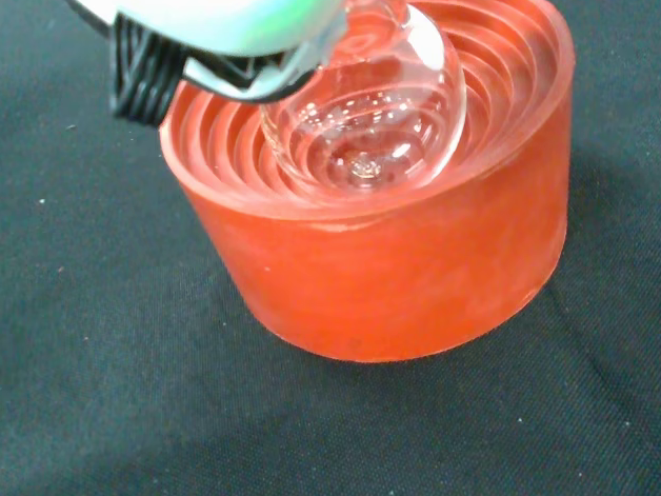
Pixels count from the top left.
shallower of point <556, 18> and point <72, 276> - Point <556, 18>
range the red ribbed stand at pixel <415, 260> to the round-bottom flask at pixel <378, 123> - 4 centimetres
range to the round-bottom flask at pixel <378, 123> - 15 centimetres
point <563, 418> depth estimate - 13 centimetres
